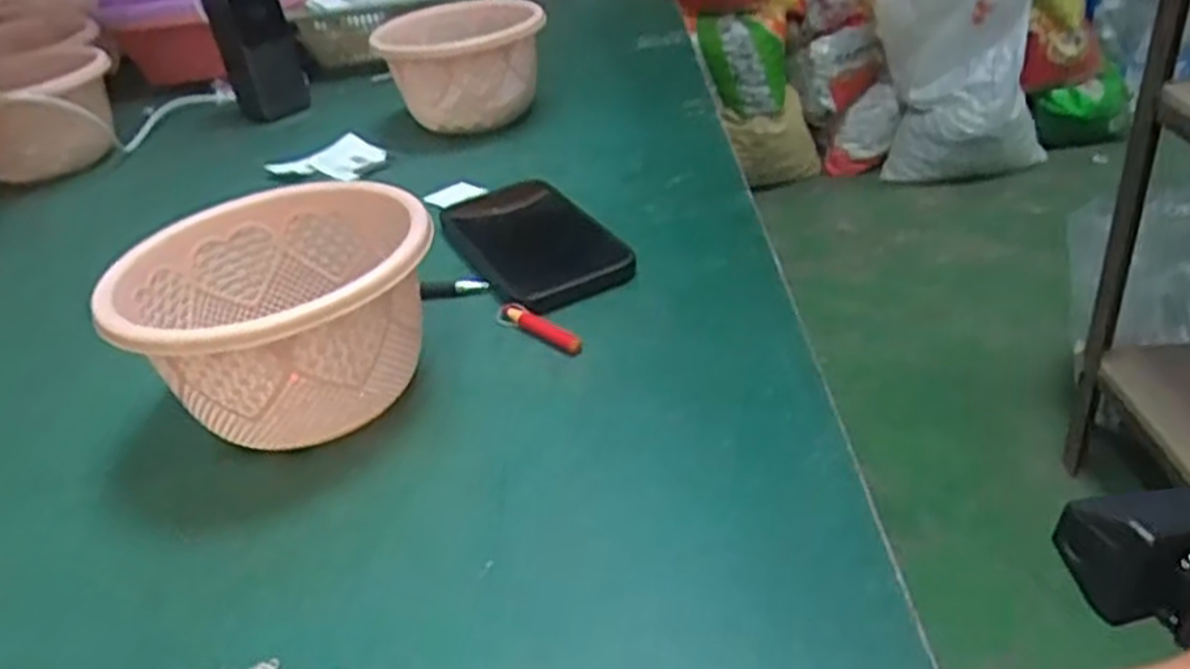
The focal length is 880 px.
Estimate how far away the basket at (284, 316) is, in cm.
43.4
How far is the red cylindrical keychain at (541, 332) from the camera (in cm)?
48.4
